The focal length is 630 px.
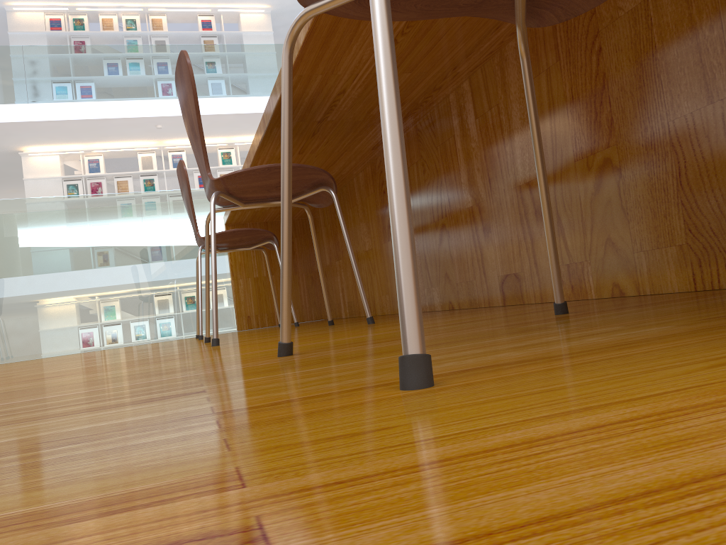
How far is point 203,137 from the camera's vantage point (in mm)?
1486

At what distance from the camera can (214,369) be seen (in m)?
0.64

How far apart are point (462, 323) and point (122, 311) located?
2567mm

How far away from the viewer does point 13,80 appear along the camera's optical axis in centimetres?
760

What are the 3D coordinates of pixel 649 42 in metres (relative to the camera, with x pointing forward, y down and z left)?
(0.97, -0.35, -0.44)

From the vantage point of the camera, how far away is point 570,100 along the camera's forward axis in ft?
3.82

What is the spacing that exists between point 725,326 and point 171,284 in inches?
120

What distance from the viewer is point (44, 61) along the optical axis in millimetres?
7717

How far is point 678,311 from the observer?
0.59m

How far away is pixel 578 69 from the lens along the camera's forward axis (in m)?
1.13

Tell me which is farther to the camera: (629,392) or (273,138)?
(273,138)

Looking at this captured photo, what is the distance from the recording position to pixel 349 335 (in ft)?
3.35

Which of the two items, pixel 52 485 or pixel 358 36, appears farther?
pixel 358 36

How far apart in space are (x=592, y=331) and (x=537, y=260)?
2.81 ft

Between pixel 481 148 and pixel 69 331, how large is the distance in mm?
2342

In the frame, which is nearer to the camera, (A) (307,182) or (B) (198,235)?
(A) (307,182)

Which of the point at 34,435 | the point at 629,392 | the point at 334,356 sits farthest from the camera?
the point at 334,356

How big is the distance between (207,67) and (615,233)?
26.4ft

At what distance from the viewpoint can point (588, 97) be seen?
1116mm

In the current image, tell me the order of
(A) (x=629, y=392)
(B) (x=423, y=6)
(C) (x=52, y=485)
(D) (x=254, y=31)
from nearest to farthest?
(C) (x=52, y=485)
(A) (x=629, y=392)
(B) (x=423, y=6)
(D) (x=254, y=31)

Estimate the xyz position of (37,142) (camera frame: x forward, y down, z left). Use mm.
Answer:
(8335, -1715, 4310)

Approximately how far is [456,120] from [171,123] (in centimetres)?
735

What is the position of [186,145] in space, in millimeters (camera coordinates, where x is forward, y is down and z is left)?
(9035, -1829, 2542)
